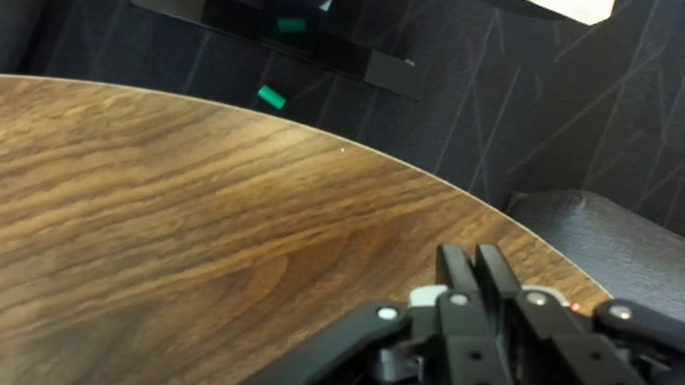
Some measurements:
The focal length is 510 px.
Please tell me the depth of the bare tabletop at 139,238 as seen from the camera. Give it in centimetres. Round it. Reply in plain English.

Somewhere near 20cm.

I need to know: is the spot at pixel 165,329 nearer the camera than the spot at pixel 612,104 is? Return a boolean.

True

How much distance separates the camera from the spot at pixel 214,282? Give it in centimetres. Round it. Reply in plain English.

Estimated at 21cm.

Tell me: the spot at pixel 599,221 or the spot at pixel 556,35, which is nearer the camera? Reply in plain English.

The spot at pixel 599,221 is closest.

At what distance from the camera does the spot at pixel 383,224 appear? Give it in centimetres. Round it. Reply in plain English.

About 22cm.

